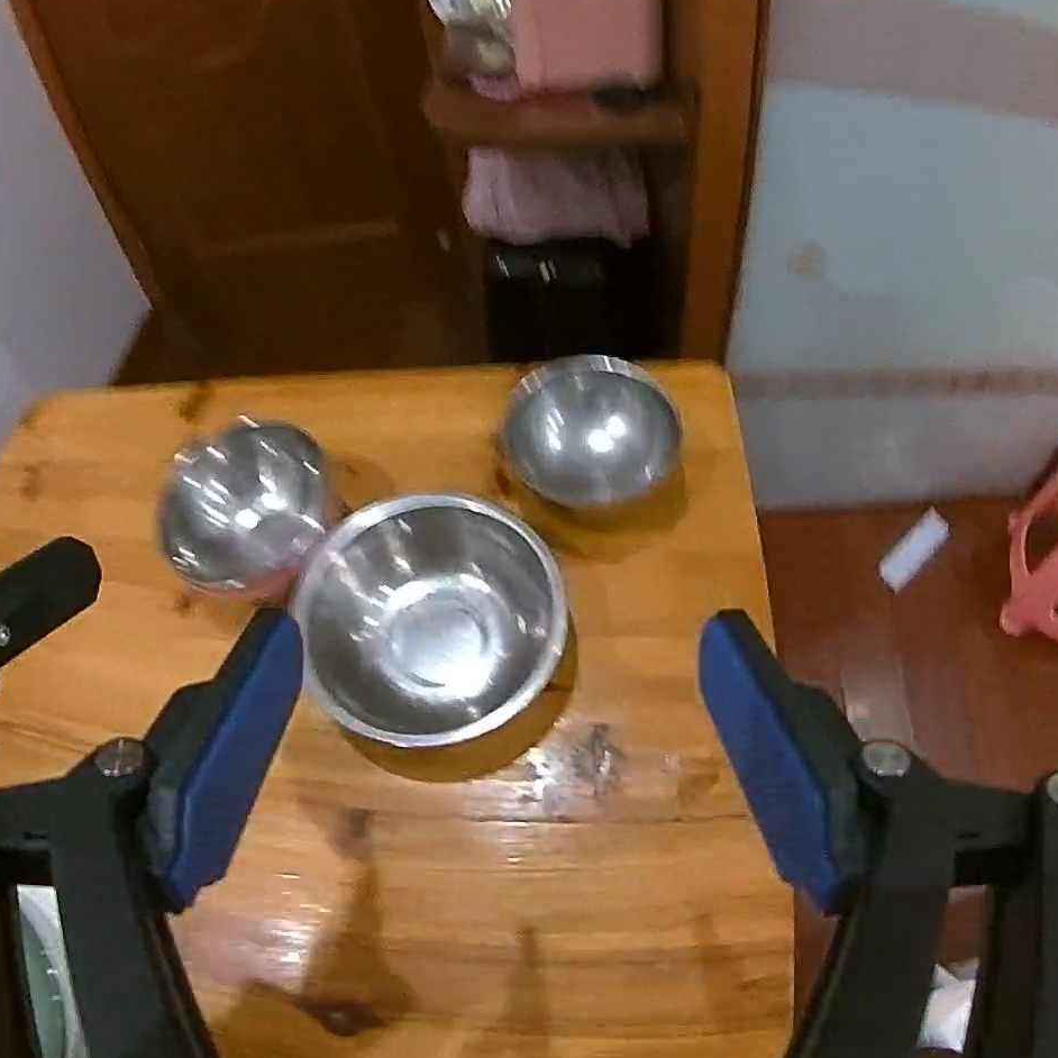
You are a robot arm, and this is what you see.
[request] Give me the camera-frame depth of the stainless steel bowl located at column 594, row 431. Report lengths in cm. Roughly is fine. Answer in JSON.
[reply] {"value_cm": 44}
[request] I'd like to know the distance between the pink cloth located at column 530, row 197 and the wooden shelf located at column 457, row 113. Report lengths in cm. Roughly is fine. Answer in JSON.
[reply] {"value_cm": 28}
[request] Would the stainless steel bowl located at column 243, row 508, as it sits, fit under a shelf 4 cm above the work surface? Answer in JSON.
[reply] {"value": false}
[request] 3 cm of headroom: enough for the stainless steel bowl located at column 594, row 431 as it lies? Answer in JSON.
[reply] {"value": false}
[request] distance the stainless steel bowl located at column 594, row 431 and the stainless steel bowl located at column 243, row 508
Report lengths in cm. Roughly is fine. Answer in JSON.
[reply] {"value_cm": 24}
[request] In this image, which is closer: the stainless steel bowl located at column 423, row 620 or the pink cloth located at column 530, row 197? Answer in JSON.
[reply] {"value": "stainless steel bowl"}
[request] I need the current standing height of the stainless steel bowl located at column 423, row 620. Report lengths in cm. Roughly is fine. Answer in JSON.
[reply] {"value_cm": 5}
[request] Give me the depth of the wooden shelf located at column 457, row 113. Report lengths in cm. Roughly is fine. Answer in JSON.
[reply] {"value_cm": 74}
